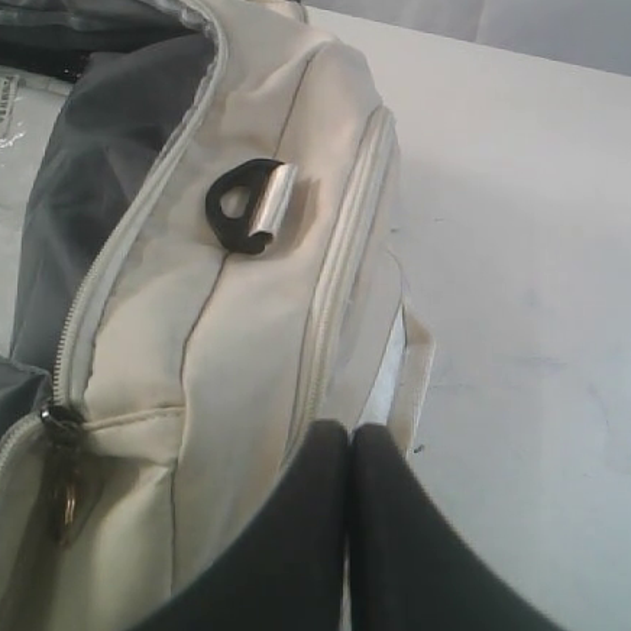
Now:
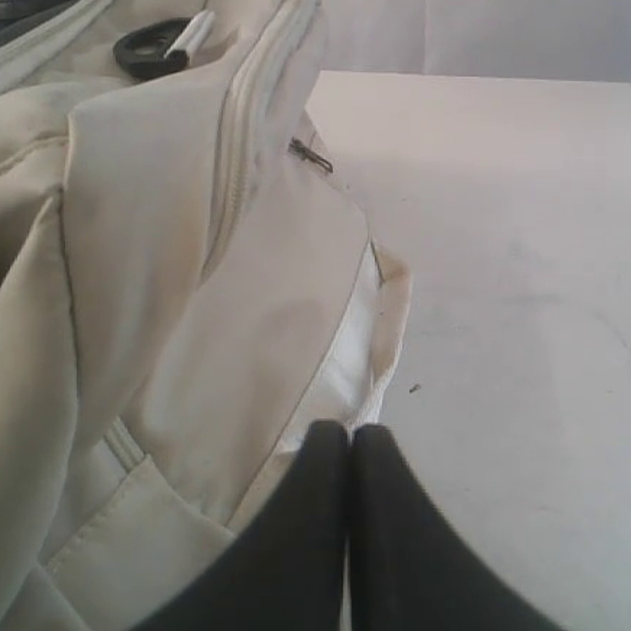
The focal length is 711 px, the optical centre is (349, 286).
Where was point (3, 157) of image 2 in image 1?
[127, 410]
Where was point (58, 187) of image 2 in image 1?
[174, 460]
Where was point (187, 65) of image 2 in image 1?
[271, 243]
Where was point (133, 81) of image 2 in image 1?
[223, 253]
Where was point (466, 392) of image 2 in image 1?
[464, 459]
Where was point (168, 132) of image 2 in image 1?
[260, 377]
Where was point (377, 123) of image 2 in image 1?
[421, 109]
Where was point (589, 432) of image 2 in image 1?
[561, 516]
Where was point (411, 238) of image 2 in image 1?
[438, 270]
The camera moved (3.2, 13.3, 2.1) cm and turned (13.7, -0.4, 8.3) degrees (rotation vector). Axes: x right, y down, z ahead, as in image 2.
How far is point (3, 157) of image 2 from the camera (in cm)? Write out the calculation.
In image 1: (127, 410)
Lens distortion: small
Without the rotation = (127, 410) rotated by (-13.7, 0.4, -8.3) degrees = (150, 630)
Shift in y = 630 - 157 = 473 px
Pixels from centre = 630 - 286 = 344 px
Depth = (focal length × move down - pixels from centre × move ahead) / shift = (711 × 13.3 - 344 × 2.1) / 473 = (9456.3 - 722.4) / 473 = 8733.9 / 473 = 18.5 cm
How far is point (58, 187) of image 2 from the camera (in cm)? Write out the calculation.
In image 1: (174, 460)
Lens distortion: small
Without the rotation = (174, 460) rotated by (-13.7, 0.4, -8.3) degrees = (205, 681)
Shift in y = 681 - 187 = 494 px
Pixels from centre = 681 - 286 = 395 px
Depth = (focal length × move down - pixels from centre × move ahead) / shift = (711 × 13.3 - 395 × 2.1) / 494 = (9456.3 - 829.5) / 494 = 8626.8 / 494 = 17.5 cm
